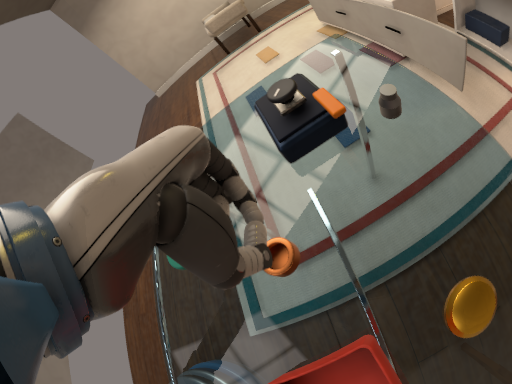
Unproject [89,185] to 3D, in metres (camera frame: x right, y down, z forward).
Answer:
(-0.065, -0.003, 0.068)

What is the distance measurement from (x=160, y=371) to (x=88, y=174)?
5.945 ft

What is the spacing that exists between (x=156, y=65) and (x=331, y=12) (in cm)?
318.3

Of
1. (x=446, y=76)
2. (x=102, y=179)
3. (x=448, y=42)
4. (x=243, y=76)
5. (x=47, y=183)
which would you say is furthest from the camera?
(x=47, y=183)

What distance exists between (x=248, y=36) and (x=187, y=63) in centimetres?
133.6

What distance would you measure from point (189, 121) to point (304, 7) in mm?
2252

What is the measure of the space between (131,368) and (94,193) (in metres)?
2.255

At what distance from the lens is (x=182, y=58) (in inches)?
130.15

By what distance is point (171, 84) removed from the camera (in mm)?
3587

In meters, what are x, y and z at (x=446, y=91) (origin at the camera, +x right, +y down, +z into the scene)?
(1.106, -0.584, 0.829)

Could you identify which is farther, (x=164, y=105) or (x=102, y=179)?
(x=164, y=105)

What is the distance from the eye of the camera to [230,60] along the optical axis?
8.027 ft

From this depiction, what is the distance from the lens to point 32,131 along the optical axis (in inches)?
145.75

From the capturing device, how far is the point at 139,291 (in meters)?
1.596

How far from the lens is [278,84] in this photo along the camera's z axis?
31.6 centimetres

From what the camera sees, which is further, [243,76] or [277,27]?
[277,27]

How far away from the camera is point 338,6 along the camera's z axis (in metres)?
1.213

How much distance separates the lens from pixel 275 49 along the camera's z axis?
1.990 m

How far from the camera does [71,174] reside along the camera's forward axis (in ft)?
15.192

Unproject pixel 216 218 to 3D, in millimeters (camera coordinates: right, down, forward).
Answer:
(-21, 14, 113)

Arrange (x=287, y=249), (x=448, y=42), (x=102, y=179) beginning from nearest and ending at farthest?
(x=102, y=179), (x=287, y=249), (x=448, y=42)

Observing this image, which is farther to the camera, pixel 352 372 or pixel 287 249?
pixel 287 249

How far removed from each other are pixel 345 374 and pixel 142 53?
4.401m
